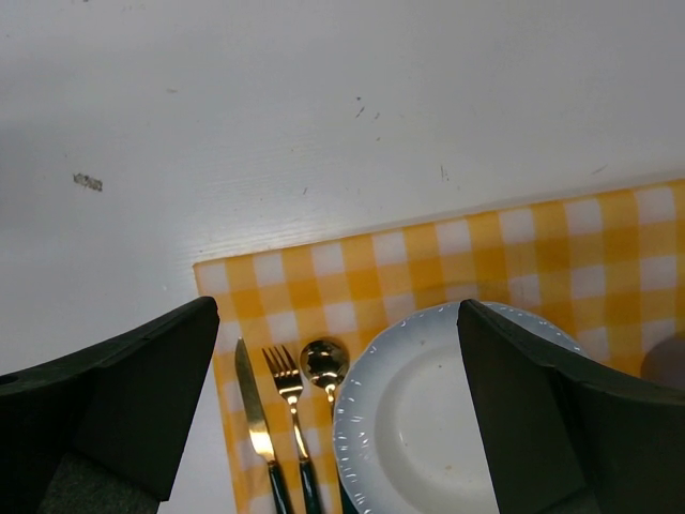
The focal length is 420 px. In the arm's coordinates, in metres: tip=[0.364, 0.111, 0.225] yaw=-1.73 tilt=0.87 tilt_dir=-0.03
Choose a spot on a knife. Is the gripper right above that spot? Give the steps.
Knife: at (260, 438)
Going straight down, the gripper lands at: (382, 276)
Gap right in the image: about -0.106 m
Gap up in the image: about -0.143 m
Image right, in the arm's axes = (cos(yaw), sin(yaw)) = (cos(-1.73), sin(-1.73)) = (-0.159, -0.987)
Image up, in the arm's axes = (-sin(yaw), cos(yaw)) = (0.987, -0.159)
Move = gap right * image right + gap up * image up = -0.106 * (-0.159, -0.987) + (-0.143) * (0.987, -0.159) = (-0.124, 0.127) m
New position = tip + move = (0.364, 0.111) + (-0.124, 0.127) = (0.240, 0.238) m
Length of the move = sqrt((-0.124)^2 + 0.127^2) = 0.177 m
Lined up (within 0.02 m)? 0.177 >= 0.02, so no
